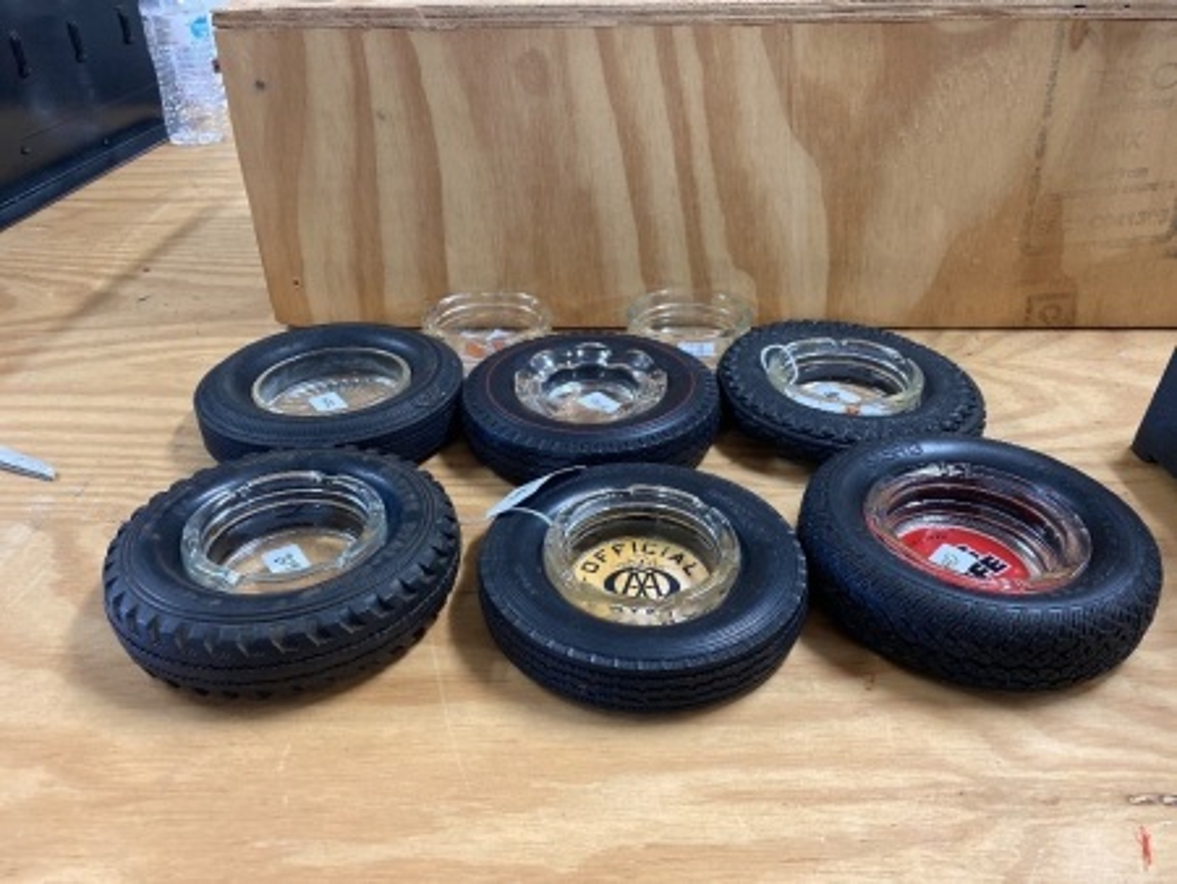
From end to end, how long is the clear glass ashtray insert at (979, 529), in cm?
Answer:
Roughly 10.2 cm.
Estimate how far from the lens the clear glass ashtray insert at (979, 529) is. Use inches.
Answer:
Roughly 27.4 in.
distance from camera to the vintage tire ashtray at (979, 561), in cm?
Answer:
Roughly 66.9 cm.
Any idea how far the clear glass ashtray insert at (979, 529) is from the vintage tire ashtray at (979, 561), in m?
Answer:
Roughly 0.029 m.
